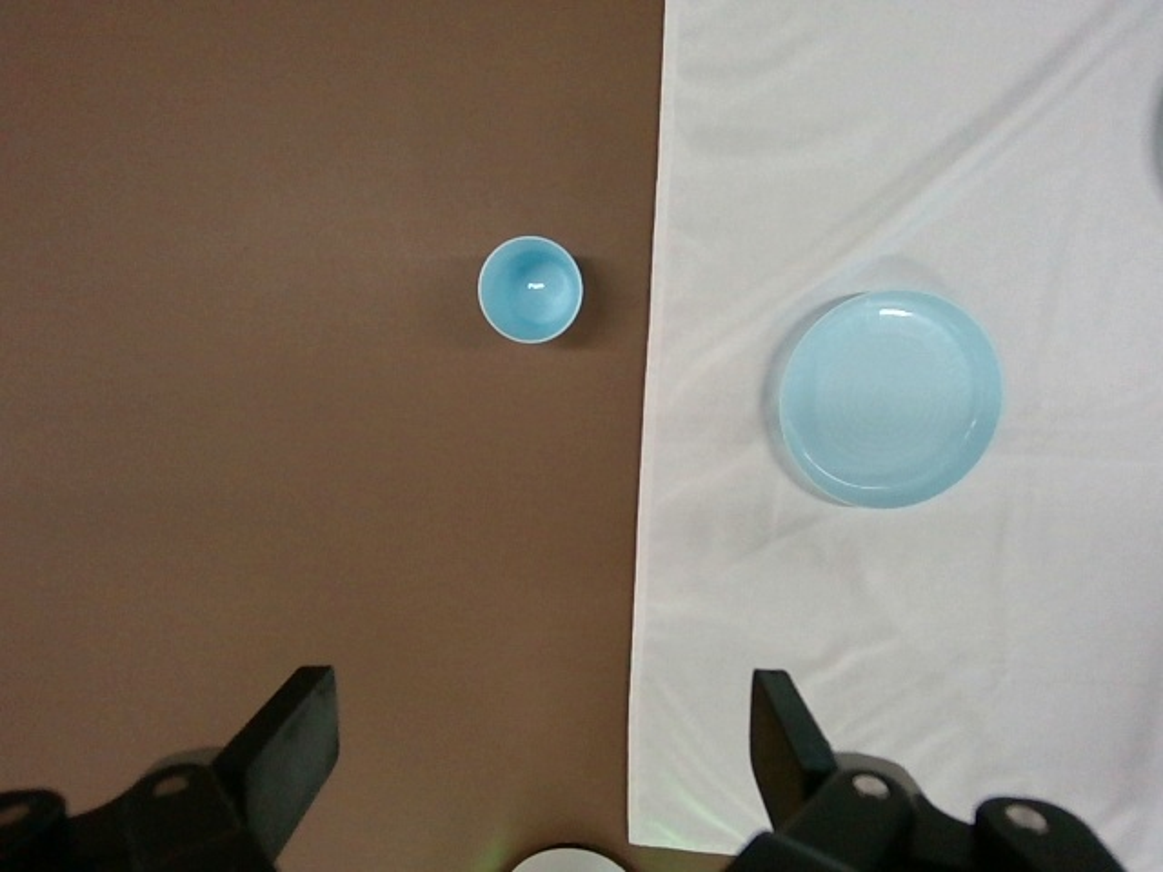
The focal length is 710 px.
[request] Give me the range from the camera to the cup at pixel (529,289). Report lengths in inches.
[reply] 23.2 inches
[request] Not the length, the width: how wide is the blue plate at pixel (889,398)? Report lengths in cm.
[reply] 19.2 centimeters
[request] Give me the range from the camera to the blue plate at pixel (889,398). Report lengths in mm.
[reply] 594 millimeters
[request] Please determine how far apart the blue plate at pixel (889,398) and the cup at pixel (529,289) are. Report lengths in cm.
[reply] 31.7 centimeters
